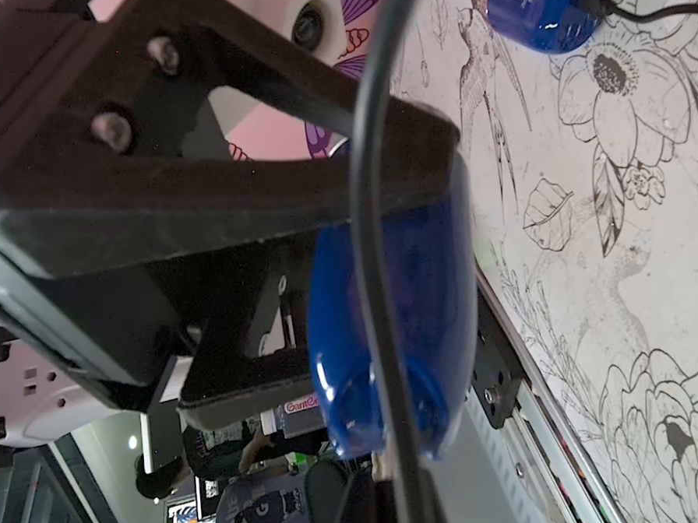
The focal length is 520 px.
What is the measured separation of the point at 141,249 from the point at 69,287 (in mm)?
26

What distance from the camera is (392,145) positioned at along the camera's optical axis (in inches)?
3.87

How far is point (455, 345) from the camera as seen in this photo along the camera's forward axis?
94 mm

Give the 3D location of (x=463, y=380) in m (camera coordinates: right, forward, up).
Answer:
(0.021, 0.096, -0.020)

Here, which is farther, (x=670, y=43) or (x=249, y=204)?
(x=670, y=43)

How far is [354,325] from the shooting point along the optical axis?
98 millimetres

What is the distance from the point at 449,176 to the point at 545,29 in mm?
166

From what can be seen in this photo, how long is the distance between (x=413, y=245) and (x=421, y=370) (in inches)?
0.83

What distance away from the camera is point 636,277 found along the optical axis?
0.23m

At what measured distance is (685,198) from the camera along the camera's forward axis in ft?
0.65

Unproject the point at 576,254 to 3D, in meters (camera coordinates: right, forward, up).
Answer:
(0.124, 0.278, 0.004)

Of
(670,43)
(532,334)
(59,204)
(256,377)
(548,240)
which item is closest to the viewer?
(59,204)

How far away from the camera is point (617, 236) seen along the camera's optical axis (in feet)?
0.79

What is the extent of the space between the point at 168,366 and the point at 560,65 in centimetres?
22.9

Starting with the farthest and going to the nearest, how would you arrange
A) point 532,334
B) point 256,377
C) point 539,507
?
point 539,507, point 532,334, point 256,377

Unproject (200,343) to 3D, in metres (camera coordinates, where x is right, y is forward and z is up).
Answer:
(-0.043, 0.162, -0.022)

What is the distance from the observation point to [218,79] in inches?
4.75

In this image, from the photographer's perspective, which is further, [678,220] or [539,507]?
[539,507]

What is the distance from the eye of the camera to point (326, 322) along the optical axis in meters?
0.10

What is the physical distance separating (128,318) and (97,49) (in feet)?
0.19

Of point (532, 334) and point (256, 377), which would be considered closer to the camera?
point (256, 377)

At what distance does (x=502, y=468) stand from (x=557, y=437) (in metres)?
0.10

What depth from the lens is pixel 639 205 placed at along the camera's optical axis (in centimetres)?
22.2
